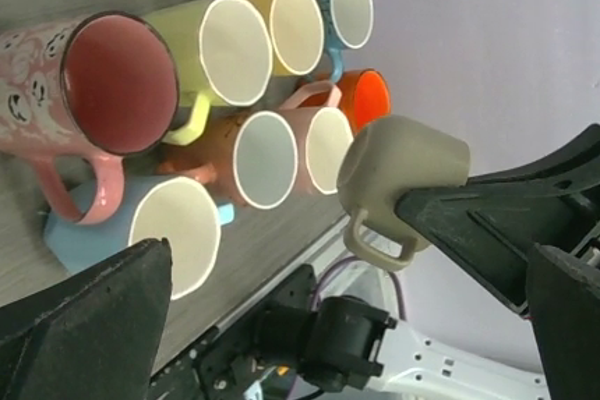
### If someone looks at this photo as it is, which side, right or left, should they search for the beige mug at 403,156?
Right

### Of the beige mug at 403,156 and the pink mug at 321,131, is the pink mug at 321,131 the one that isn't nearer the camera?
Yes

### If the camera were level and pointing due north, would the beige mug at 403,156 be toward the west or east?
East

